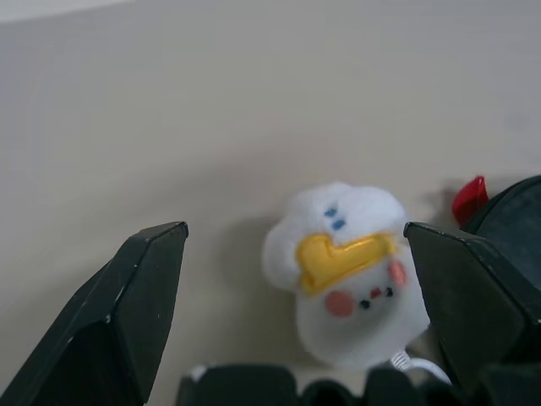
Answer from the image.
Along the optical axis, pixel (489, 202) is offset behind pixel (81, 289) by 10.5 centimeters.
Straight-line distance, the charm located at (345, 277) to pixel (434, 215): 8.0 centimeters.
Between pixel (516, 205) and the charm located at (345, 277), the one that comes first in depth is the charm located at (345, 277).
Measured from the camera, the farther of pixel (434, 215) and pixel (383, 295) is pixel (434, 215).
